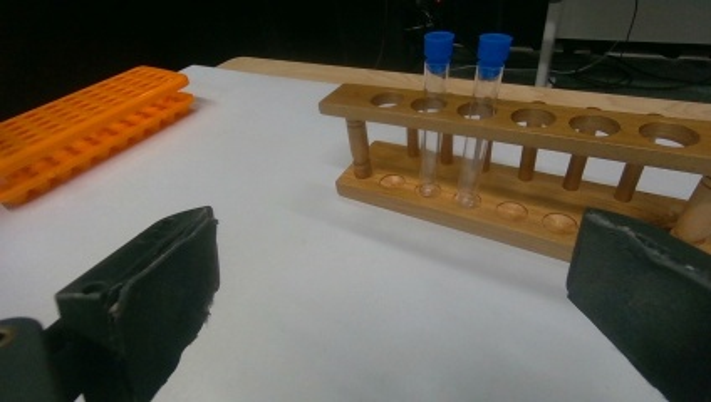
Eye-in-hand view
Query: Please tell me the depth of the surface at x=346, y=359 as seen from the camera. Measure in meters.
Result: About 0.199 m from the camera.
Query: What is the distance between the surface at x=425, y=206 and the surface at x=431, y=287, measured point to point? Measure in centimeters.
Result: Roughly 6.2 cm.
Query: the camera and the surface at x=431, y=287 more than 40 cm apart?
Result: nope
